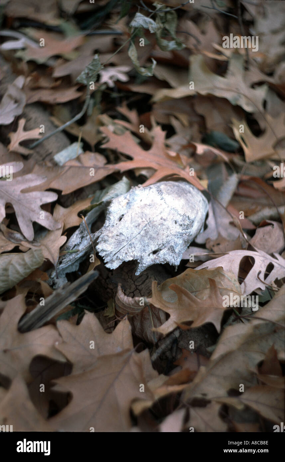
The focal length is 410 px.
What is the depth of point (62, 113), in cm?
55.1
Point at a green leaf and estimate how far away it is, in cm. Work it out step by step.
Position in the image: (170, 28)
Opposite edges: (164, 11), (171, 50)
Apparent span = √((171 - 164)² + (50 - 11)²) = 40 px
True span ≈ 4.9 cm
Depth = focal length · true span / apparent span = 410 · 4.9 / 40 = 50.2 cm
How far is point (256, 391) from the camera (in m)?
0.35
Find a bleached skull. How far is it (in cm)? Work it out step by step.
Position in the image: (151, 225)
Opposite edges: (98, 252), (205, 198)
Apparent span = √((205 - 98)² + (252 - 198)²) = 120 px
True span ≈ 12.3 cm
Depth = focal length · true span / apparent span = 410 · 12.3 / 120 = 42.0 cm
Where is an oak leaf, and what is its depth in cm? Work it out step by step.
Position in the image: (219, 85)
Opposite edges: (158, 90), (267, 89)
Apparent span = √((267 - 158)² + (90 - 89)²) = 109 px
True span ≈ 14.8 cm
Depth = focal length · true span / apparent span = 410 · 14.8 / 109 = 55.7 cm
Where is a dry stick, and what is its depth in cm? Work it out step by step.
Position in the image: (67, 123)
Opposite edges: (29, 149), (89, 100)
Apparent span = √((89 - 29)² + (149 - 100)²) = 77 px
True span ≈ 9.8 cm
Depth = focal length · true span / apparent span = 410 · 9.8 / 77 = 52.2 cm
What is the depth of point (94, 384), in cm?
34.6
